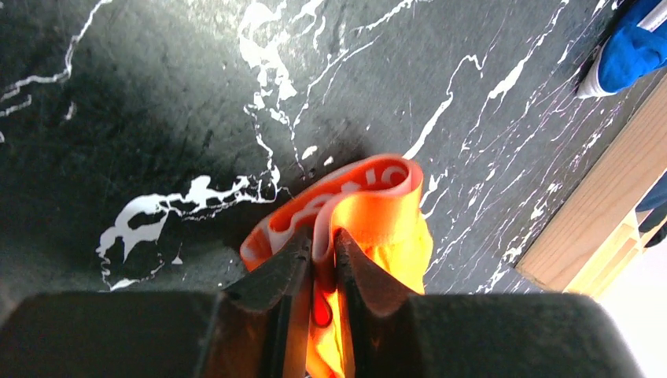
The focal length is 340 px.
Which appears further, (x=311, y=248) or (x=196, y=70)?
(x=311, y=248)

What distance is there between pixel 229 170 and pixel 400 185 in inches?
2.60

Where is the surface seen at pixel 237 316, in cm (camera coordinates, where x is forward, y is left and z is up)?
(4.1, 1.1, -1.5)

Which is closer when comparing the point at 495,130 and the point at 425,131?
the point at 425,131

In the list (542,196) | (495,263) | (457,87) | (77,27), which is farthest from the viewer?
(495,263)

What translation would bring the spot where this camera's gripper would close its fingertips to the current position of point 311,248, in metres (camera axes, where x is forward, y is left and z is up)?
(-0.027, 0.003, -0.002)

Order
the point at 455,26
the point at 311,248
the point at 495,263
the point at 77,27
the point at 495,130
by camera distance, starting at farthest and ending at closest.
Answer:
the point at 495,263
the point at 495,130
the point at 455,26
the point at 311,248
the point at 77,27

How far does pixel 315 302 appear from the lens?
123 millimetres

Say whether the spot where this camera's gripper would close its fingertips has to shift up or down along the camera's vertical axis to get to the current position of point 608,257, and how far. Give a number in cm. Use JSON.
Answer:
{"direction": "down", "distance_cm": 6.3}

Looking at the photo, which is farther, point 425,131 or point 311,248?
point 425,131

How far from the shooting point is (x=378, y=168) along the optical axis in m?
0.144

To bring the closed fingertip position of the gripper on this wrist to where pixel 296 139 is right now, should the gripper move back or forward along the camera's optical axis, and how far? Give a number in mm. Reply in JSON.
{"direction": "back", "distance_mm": 20}

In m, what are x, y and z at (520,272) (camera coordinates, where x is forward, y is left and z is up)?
(0.376, -0.215, -0.090)

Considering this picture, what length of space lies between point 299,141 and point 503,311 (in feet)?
0.350

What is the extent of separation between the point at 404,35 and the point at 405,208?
6.8cm

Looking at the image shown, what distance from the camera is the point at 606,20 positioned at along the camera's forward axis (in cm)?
21.3

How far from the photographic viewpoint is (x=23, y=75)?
0.078m

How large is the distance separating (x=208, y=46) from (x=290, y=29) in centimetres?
2.6

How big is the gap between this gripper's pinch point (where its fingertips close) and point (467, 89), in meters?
0.103

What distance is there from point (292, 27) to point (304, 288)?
8.1 centimetres

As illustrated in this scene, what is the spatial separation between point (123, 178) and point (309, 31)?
7.4 centimetres

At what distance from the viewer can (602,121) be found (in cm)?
30.2

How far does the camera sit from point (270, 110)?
0.118 meters

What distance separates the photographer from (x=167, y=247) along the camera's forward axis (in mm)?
123

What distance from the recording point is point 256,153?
123mm

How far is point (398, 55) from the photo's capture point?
0.136 meters

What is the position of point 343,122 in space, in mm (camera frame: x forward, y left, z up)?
(138, -6, 28)
